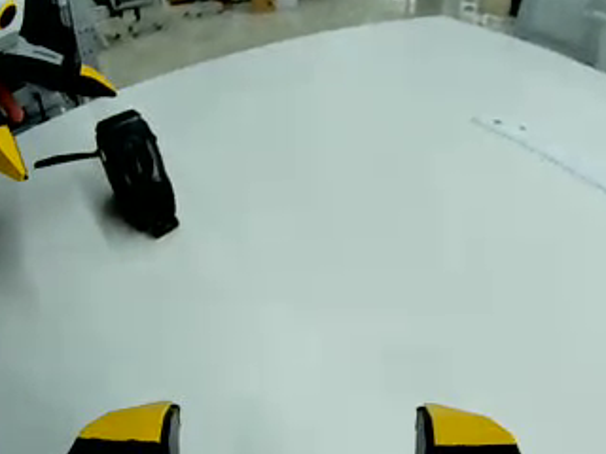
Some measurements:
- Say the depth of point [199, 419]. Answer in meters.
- 0.201 meters from the camera.
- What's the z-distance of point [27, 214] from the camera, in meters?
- Somewhere near 0.337 meters.
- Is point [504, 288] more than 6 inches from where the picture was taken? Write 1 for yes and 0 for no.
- 1
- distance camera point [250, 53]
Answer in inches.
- Point [250, 53] sits about 24.9 inches away.
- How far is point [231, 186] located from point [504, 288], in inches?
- It comes to 9.6 inches.
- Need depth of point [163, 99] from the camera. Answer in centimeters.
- Close to 51.5 centimeters.
